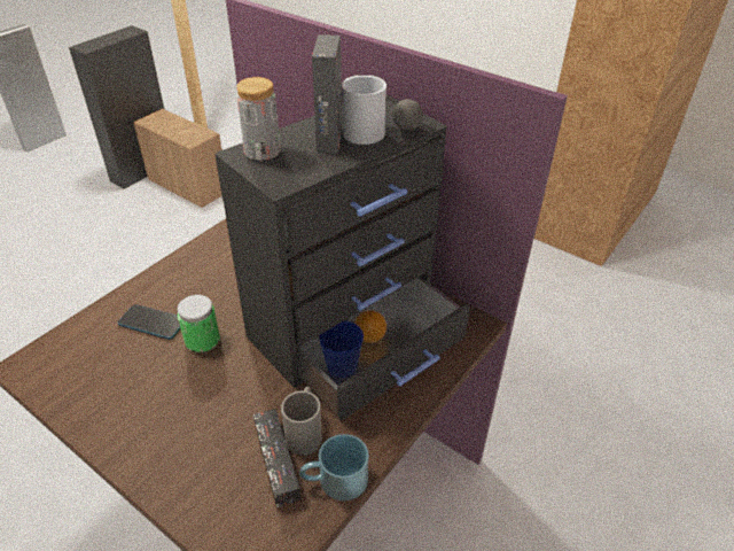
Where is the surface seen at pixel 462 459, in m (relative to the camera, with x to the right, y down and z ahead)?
(0.287, 0.552, 1.887)

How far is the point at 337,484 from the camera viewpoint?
110.5cm

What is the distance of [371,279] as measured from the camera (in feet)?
4.209

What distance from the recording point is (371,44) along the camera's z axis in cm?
129.0

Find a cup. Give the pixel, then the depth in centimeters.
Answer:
(340, 342), 135.4 centimeters

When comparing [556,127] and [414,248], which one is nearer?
[556,127]

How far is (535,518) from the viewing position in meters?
1.751

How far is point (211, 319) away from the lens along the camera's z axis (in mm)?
1359

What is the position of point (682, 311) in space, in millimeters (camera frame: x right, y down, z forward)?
(1188, 136, 2368)

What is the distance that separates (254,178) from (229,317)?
1.688 ft

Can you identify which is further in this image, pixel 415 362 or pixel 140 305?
pixel 140 305

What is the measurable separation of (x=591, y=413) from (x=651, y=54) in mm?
1163

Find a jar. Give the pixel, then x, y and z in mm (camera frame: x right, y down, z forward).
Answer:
[198, 323], at (-358, 101, 1341)

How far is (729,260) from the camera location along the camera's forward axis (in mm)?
2597

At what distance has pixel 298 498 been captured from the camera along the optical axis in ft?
3.718

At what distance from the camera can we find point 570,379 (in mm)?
2120

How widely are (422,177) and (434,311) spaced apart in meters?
0.367

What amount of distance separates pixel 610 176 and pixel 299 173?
5.295 feet

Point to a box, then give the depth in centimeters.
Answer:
[327,93], 104.9 centimeters

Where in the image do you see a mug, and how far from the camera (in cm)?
(341, 463), 119.2 cm
